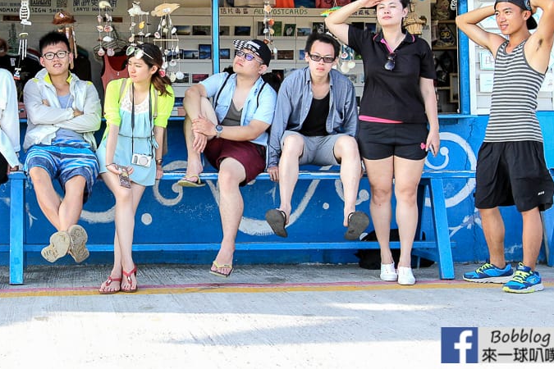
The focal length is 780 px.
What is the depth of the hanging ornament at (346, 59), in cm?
678.1
